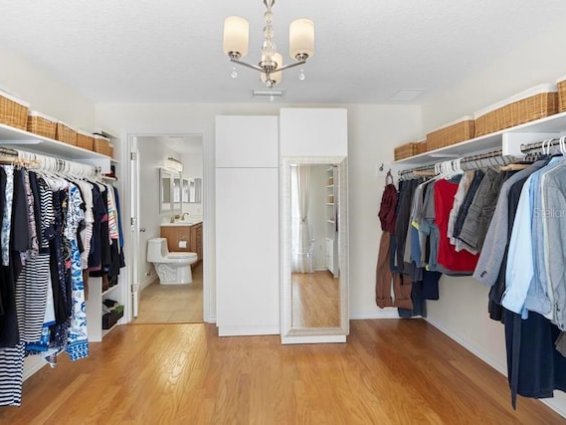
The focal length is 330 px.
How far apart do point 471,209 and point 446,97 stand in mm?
1732

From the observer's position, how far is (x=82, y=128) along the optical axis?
3.27m

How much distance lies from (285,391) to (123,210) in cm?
253

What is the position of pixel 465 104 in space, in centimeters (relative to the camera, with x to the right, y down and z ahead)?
(165, -99, 306)

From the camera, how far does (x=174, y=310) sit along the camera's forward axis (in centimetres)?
397

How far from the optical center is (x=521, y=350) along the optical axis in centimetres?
161

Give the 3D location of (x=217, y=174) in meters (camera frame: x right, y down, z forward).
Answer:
(-0.64, -0.37, 3.20)

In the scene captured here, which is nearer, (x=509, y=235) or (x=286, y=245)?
(x=509, y=235)

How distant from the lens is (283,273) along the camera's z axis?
3.11 m

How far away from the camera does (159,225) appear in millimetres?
5565

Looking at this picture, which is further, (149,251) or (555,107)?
(149,251)

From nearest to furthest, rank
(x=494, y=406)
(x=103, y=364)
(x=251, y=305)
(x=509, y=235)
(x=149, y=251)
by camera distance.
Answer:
(x=509, y=235), (x=494, y=406), (x=103, y=364), (x=251, y=305), (x=149, y=251)

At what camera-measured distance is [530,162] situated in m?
1.90

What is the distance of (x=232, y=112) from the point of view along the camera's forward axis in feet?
11.9

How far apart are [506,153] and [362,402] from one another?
1.78 m

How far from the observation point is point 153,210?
5.29 metres

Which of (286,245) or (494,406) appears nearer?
(494,406)

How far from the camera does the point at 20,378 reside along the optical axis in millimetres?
1876

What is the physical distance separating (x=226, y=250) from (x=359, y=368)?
1.56 metres

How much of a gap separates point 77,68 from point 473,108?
3.37 metres

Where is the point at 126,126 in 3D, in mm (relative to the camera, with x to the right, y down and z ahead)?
(-1707, -933, 3556)

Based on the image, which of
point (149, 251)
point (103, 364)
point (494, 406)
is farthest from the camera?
point (149, 251)

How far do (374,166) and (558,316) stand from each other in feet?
8.29
